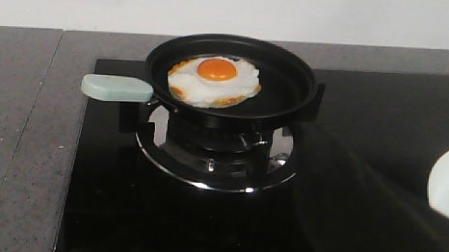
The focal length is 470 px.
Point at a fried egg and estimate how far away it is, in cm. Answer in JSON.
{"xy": [218, 82], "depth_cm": 47.3}
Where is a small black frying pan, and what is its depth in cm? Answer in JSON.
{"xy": [288, 96], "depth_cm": 46.4}
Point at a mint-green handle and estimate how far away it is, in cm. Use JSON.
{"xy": [115, 88], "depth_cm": 37.2}
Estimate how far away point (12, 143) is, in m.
0.488
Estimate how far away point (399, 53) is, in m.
0.750
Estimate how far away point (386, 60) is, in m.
0.720
